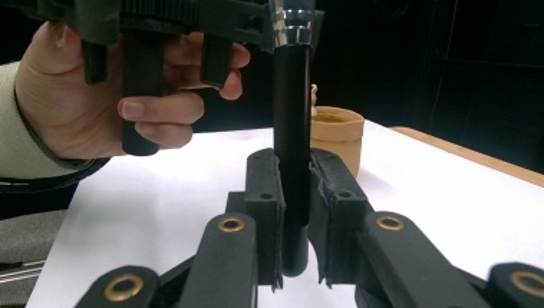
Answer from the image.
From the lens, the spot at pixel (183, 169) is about 15.1 inches away.
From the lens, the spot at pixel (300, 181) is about 3.5 inches away.
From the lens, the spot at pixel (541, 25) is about 45.9 inches away.
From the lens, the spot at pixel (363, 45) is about 43.3 inches away.
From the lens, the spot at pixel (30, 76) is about 6.8 inches away.
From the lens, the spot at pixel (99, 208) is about 11.5 inches away.
